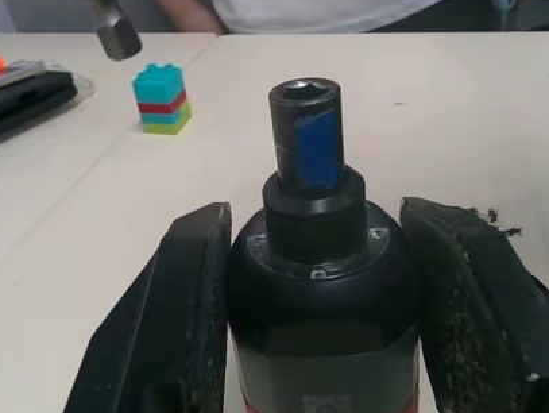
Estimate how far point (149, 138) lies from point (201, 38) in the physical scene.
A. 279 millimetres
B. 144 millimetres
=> A.
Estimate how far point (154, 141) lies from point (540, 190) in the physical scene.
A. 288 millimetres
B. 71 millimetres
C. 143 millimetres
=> A.
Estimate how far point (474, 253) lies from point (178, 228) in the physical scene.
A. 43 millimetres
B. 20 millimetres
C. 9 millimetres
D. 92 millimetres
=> A.
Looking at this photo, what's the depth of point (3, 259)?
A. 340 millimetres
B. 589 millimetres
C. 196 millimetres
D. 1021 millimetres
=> A.
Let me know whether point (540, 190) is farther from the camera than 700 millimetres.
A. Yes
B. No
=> B.
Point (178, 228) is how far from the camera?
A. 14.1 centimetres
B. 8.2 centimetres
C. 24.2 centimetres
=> B.
